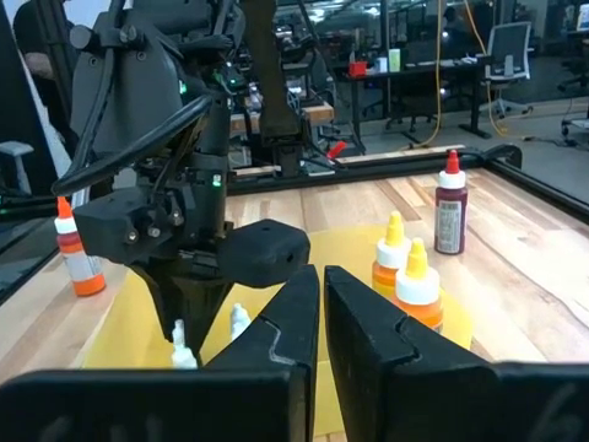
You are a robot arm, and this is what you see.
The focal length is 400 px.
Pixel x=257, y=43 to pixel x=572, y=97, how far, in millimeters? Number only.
5206
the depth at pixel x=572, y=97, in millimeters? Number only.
4507
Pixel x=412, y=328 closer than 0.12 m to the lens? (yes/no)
Yes
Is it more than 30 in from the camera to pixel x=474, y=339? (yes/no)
No
